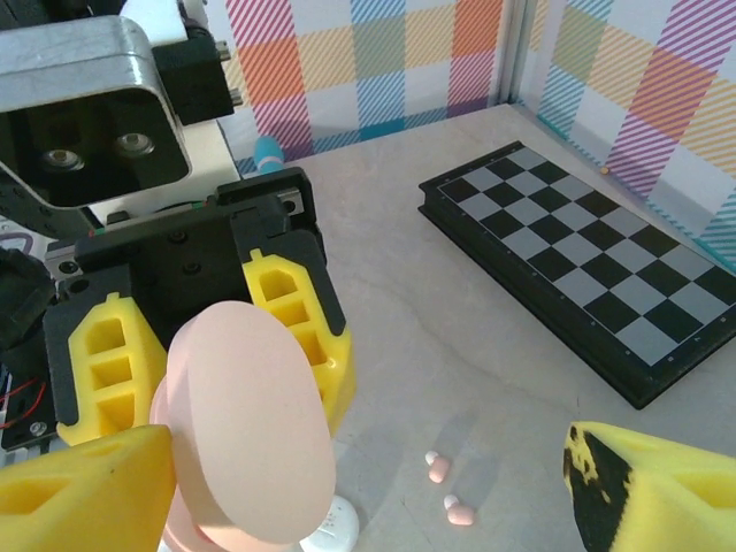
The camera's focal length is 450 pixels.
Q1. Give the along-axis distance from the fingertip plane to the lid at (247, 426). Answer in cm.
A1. Looks like 0.6 centimetres.

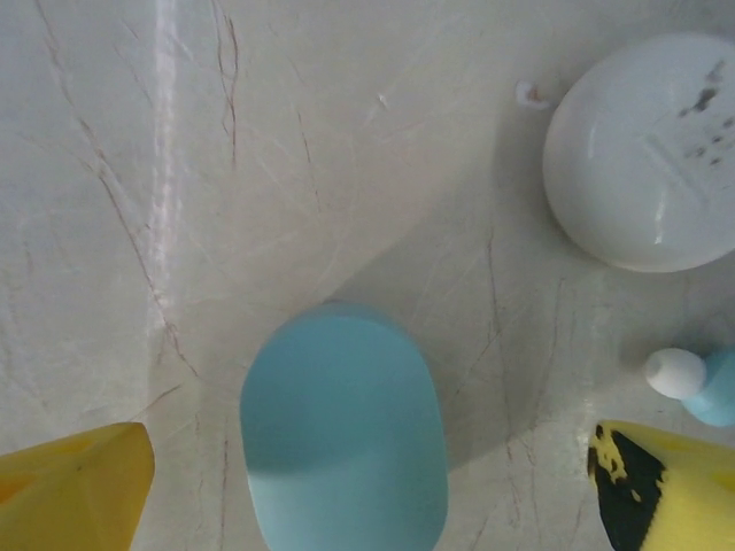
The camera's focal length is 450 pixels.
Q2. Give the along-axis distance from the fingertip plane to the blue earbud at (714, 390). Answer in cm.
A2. Looks like 1.4 centimetres.

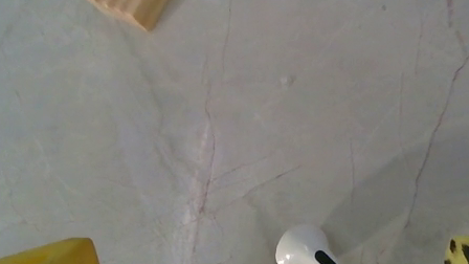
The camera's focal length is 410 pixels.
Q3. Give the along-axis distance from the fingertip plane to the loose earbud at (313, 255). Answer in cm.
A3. Looks like 2.0 centimetres.

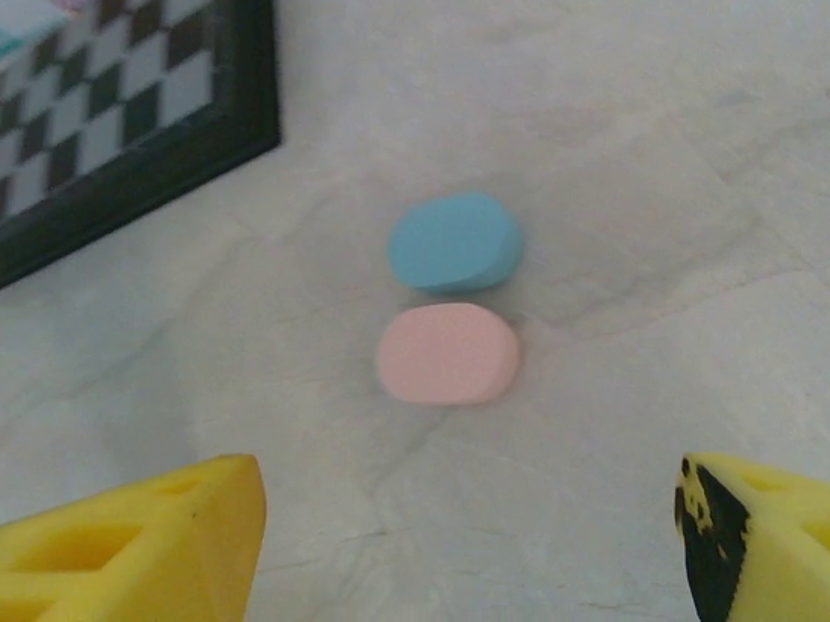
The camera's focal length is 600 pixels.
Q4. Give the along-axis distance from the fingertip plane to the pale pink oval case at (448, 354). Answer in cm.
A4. Looks like 13.2 centimetres.

